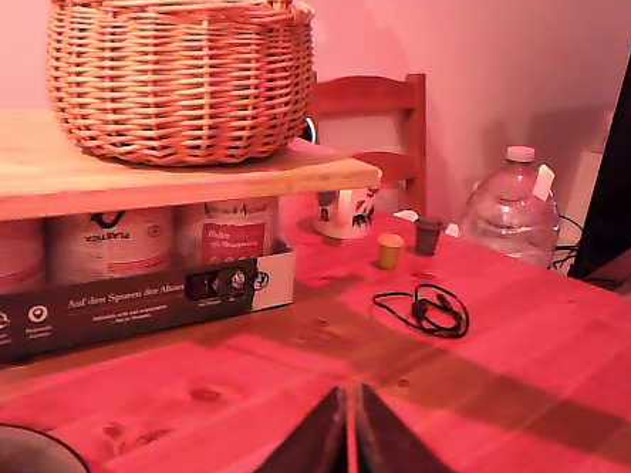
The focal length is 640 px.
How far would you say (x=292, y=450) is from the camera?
100mm

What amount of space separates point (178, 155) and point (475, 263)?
0.42m

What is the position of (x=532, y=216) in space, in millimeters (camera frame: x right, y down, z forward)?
(400, -37, 1181)

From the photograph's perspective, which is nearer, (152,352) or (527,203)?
(152,352)

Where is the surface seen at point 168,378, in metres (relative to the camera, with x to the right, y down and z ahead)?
(-0.107, 0.104, 0.468)

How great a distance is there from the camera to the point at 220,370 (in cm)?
48.6

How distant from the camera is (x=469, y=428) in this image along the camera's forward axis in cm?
44.6

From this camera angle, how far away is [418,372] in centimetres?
51.3

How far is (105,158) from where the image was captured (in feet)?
1.70

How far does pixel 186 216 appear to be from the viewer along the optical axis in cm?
53.9

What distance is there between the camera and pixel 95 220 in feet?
1.59

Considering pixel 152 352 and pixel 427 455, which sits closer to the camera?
pixel 427 455

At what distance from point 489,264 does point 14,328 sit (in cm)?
53.1

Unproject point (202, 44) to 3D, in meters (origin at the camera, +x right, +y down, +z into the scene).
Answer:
(-0.079, -0.135, 0.465)

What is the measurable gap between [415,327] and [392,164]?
74.5 cm

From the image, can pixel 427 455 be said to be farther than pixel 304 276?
No

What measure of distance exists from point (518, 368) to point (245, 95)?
1.035 ft

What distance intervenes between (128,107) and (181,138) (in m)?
0.04

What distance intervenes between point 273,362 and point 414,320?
0.531ft

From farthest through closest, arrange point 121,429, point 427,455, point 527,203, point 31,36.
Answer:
point 527,203 → point 31,36 → point 121,429 → point 427,455

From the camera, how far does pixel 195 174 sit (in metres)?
0.51

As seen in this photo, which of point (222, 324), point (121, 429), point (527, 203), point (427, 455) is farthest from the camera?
point (527, 203)

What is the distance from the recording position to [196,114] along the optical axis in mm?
476
